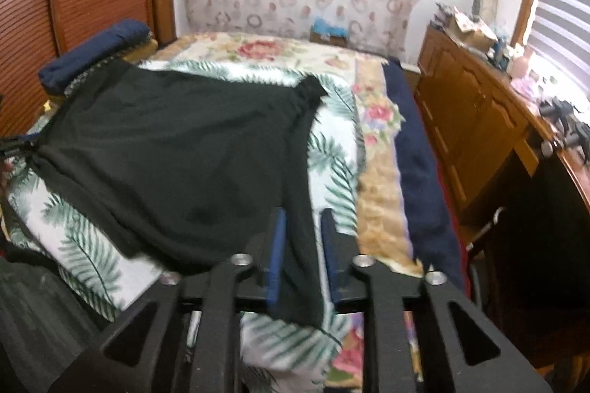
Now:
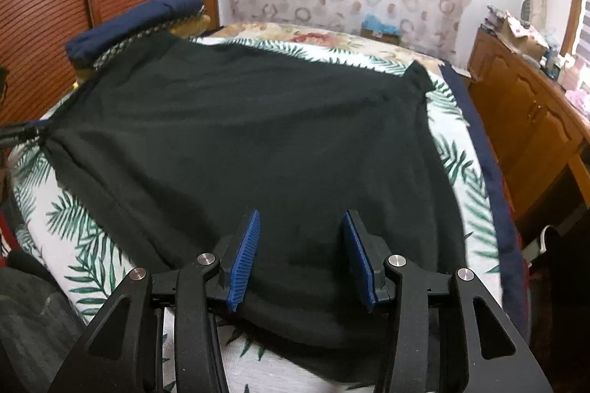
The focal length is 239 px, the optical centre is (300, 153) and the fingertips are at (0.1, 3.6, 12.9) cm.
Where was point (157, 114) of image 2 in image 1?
[114, 133]
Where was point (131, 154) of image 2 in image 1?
[98, 163]
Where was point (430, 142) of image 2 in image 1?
[303, 141]
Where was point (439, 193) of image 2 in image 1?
[294, 178]
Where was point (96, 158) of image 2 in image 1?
[74, 167]
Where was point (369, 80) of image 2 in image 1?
[267, 94]
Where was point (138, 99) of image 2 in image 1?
[100, 122]
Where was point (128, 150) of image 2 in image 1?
[96, 160]
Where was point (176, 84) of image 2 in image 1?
[128, 108]
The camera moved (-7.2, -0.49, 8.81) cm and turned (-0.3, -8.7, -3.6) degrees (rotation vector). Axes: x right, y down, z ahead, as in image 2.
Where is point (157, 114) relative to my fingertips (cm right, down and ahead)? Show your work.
In image 1: (114, 133)
Lens distortion: too large to triangulate
Depth ≈ 22.6 cm
Right of the camera ≈ -15.7 cm
Down from the camera ≈ -4.3 cm
From the fingertips = (right, down, depth) − fingertips = (-15.7, -4.3, 22.6) − (0.1, 3.6, 12.9) = (-15.8, -7.9, 9.7) cm
Between the fingers? no
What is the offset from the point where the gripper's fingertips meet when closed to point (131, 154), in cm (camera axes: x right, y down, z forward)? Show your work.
In image 1: (98, 163)
Lens distortion: too large to triangulate
Depth ≈ 17.1 cm
Right of the camera ≈ -14.8 cm
Down from the camera ≈ 0.1 cm
From the fingertips = (right, down, depth) − fingertips = (-14.8, 0.1, 17.1) − (0.1, 3.6, 12.9) = (-14.9, -3.5, 4.2) cm
Between the fingers? no
